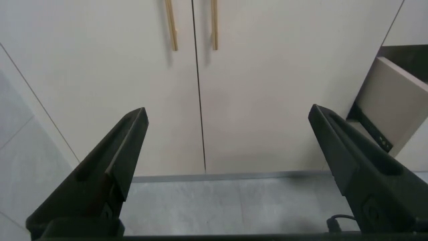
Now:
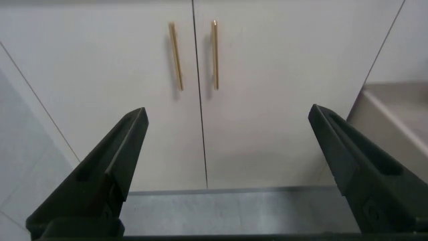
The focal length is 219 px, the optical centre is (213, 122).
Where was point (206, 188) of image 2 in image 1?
[205, 173]
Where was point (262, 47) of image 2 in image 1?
out of view
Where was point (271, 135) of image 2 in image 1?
[274, 111]
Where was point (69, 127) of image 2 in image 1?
[53, 99]
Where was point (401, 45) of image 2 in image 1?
out of view
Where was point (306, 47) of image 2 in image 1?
[316, 3]
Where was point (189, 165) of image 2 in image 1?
[186, 146]
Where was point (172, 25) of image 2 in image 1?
out of view
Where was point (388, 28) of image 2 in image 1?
out of view
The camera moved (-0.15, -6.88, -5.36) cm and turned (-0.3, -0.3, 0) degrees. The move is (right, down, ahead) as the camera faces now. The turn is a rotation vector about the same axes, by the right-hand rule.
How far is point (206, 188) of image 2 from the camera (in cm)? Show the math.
Same point in image 1: (205, 173)
Lens distortion: small
With the camera's turn undone = (205, 173) rotated by (0.3, 0.3, 0) degrees = (206, 172)
Shift in y = 172 - 188 = -16 px
Pixels from centre = 172 - 122 = 50 px
Depth = (focal length · move down - pixels from centre · move ahead) / shift = (219 · (-6.88) - 50 · (-5.36)) / (-16) = (-1506.72 - (-268)) / (-16) = -1238.72 / (-16) = 77.4 cm
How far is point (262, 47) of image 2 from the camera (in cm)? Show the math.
Same point in image 1: out of view, so can't triangulate
Depth by eye ≈ 45.4 cm
